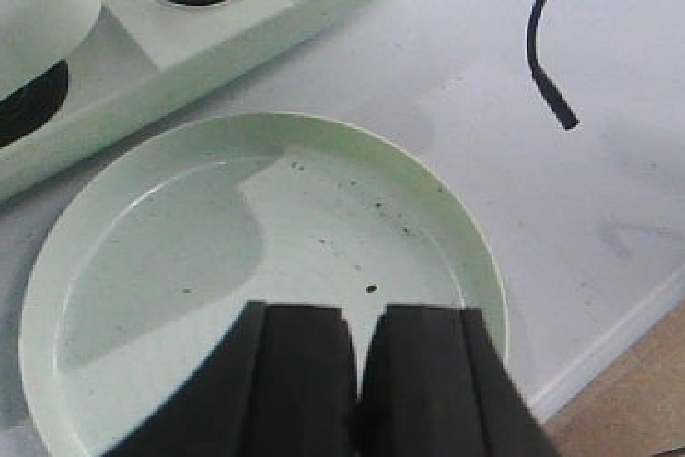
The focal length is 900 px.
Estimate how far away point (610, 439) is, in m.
1.161
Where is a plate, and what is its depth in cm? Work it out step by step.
Pixel: (225, 214)
Endpoints: (20, 328), (462, 207)
Size in pixels = sqrt((462 - 20)^2 + (328 - 207)^2) = 458 px
Real size: about 18.2 cm
Distance from the camera = focal length * real size / size in pixels = 900 * 18.2 / 458 = 35.8 cm
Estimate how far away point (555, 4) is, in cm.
48.4
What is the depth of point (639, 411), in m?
1.184
